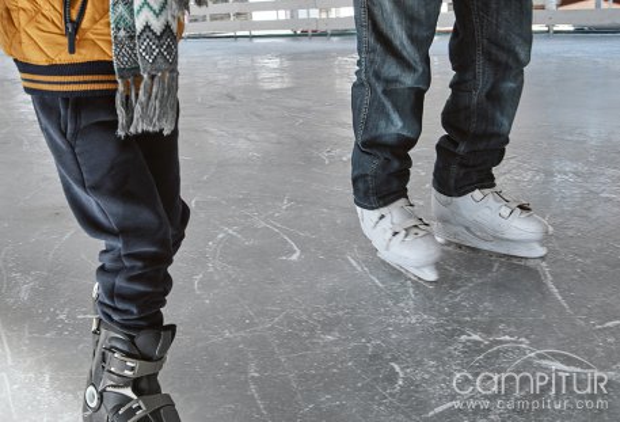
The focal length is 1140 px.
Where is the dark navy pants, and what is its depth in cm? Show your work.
Position in the image: (120, 202)
Edge pixels: (84, 99), (160, 324)
Apparent size = sqrt((160 - 84)^2 + (324 - 99)^2) = 237 px
True size: about 40.6 cm
Depth = focal length * true size / apparent size = 1140 * 40.6 / 237 = 195.3 cm
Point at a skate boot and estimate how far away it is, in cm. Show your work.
Position in the image: (490, 223)
Edge pixels: (432, 208), (550, 234)
Apparent size = sqrt((550 - 432)^2 + (234 - 208)^2) = 121 px
True size: about 29.4 cm
Depth = focal length * true size / apparent size = 1140 * 29.4 / 121 = 277.0 cm
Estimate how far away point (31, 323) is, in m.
2.447
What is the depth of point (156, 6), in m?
1.842
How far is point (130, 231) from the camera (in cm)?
193.9
